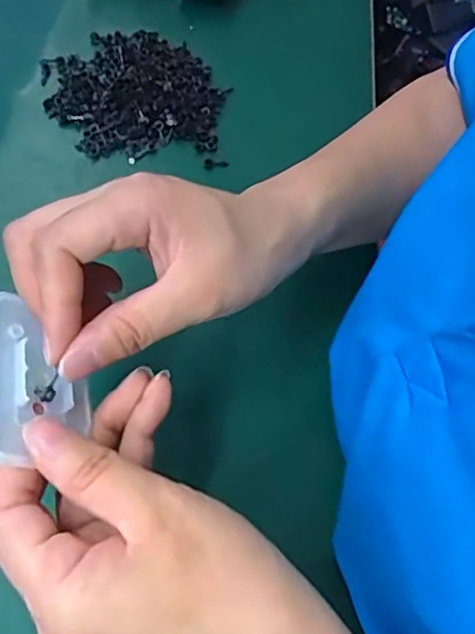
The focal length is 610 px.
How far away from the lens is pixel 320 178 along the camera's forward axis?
28.4 cm

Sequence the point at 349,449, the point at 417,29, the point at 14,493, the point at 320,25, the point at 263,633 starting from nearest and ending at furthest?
1. the point at 263,633
2. the point at 14,493
3. the point at 349,449
4. the point at 320,25
5. the point at 417,29

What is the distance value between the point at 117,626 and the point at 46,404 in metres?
0.083

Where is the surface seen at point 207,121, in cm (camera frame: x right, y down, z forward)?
(-2.1, -13.5, 41.1)

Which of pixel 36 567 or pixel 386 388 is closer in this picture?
pixel 36 567

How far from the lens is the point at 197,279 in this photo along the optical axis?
233 millimetres

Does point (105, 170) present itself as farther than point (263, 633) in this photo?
Yes

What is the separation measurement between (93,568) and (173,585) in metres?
0.025

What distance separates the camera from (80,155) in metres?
0.386

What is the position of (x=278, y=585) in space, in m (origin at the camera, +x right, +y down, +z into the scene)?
(0.012, 0.078, 0.192)

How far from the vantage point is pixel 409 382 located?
233 millimetres

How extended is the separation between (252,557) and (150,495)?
0.118ft

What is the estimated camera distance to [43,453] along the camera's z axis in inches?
8.20

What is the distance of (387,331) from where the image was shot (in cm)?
24.4

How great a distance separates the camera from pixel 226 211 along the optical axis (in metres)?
0.234

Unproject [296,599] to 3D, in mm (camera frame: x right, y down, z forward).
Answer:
(17, 82, 193)

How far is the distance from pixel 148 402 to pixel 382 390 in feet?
0.297

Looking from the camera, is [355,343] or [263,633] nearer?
[263,633]

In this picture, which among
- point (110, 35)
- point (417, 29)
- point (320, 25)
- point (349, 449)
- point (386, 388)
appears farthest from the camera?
point (417, 29)

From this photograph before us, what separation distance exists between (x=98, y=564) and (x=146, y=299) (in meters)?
0.090

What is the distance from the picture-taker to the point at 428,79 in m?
0.364

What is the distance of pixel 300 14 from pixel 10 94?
0.306 m

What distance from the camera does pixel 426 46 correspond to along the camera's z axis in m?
0.780
